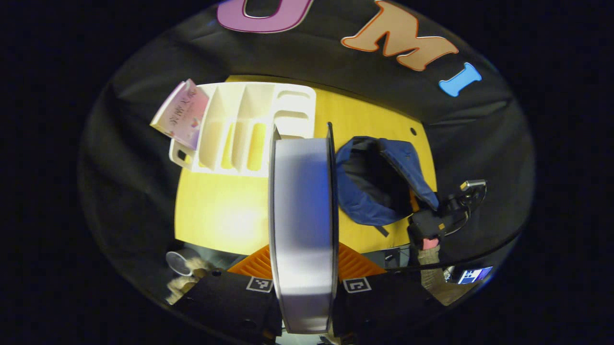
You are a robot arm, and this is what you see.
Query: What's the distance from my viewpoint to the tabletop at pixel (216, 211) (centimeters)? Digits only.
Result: 41.0
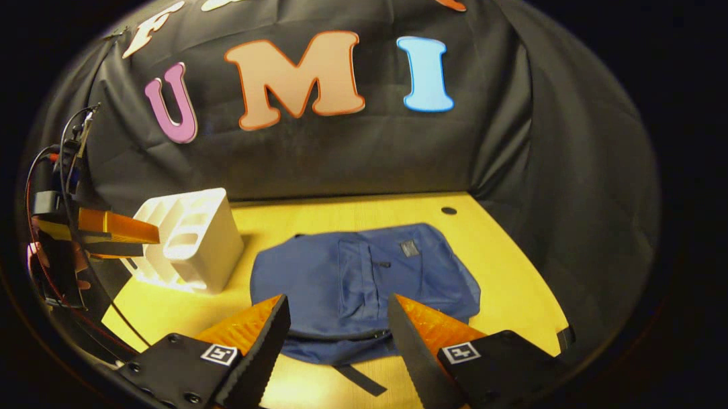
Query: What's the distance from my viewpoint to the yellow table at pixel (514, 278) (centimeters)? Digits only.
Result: 38.8
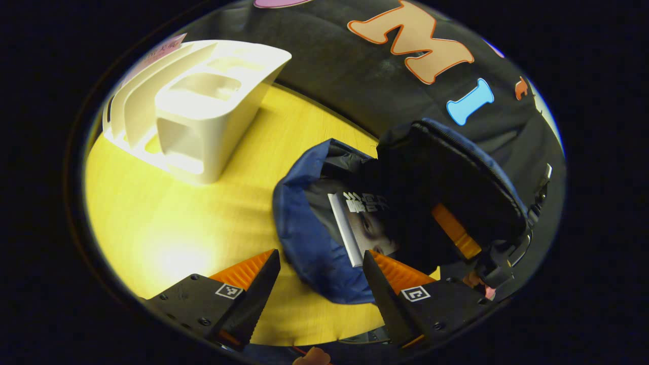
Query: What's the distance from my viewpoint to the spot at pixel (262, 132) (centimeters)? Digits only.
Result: 32.7
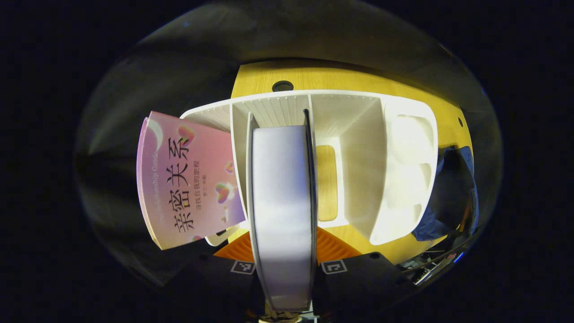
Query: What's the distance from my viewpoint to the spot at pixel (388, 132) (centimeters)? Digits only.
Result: 13.4
